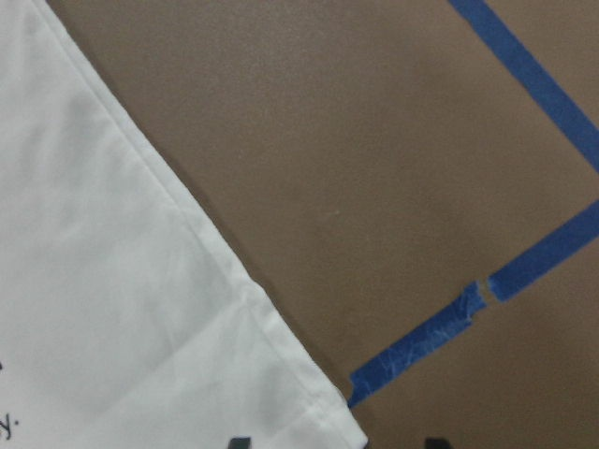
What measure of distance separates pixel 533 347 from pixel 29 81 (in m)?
0.229

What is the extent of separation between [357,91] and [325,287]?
0.252ft

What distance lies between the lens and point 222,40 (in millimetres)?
180

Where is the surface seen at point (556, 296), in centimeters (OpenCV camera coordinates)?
(8.8, 2.6, 14.9)

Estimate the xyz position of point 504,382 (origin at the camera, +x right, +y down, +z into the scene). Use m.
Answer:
(0.070, 0.055, 0.149)

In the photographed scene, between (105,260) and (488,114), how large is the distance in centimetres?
15.9

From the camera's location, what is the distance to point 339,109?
16.9cm

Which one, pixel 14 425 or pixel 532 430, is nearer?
pixel 532 430

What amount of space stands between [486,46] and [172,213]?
0.448 ft

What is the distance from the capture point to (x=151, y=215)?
17.4 centimetres

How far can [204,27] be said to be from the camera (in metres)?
0.182

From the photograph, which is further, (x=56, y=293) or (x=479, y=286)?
(x=56, y=293)

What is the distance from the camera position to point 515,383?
0.148 metres

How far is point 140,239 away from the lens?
173 mm

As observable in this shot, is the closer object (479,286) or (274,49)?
(479,286)

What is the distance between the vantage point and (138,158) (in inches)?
7.00

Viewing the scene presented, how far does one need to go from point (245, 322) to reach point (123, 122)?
9.8 cm

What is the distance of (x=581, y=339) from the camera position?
0.480ft

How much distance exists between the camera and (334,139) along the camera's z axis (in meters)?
0.168

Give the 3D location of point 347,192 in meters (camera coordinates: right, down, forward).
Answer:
(0.018, -0.012, 0.165)

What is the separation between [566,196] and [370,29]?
0.096 meters
